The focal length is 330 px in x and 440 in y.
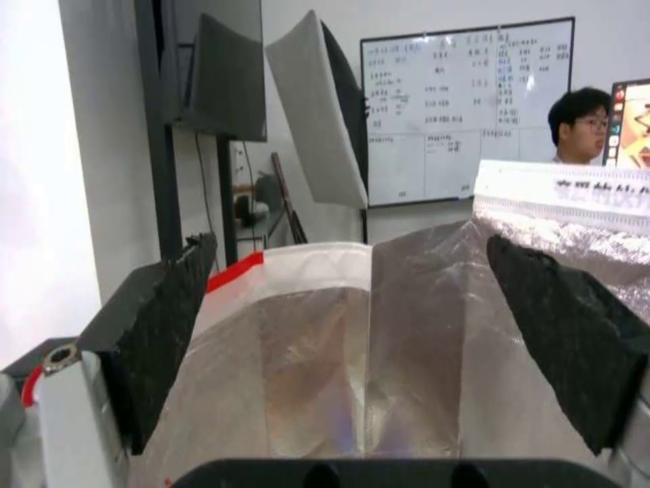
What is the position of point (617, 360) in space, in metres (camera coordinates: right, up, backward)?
(0.065, -0.019, -0.073)

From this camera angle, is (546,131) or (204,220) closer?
(204,220)

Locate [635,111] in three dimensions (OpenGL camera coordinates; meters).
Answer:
(0.914, 0.296, -0.967)

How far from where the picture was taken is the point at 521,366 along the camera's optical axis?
0.274 meters

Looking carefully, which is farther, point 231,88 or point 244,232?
point 244,232

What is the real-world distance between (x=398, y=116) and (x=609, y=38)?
5.690 feet

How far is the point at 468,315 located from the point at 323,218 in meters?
2.614

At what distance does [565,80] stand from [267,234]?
2.576 meters

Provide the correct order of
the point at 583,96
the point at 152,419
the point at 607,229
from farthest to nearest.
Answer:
the point at 583,96 > the point at 607,229 > the point at 152,419

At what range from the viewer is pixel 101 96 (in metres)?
0.689

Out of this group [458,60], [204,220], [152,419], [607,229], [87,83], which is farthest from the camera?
[458,60]

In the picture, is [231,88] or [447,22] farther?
[447,22]

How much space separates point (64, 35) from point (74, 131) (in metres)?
0.128

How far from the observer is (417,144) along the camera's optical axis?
2699mm

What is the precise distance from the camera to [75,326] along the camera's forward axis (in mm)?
678

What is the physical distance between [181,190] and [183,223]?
82 mm

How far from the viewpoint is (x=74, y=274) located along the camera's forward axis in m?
0.660

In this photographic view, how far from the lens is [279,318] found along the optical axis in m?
0.282

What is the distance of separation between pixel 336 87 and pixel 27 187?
1.178 m

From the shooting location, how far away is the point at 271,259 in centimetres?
27.7

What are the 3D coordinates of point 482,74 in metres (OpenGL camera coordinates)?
(1.252, 1.024, -2.621)

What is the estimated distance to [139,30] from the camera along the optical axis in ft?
2.246

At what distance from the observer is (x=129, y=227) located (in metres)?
0.771
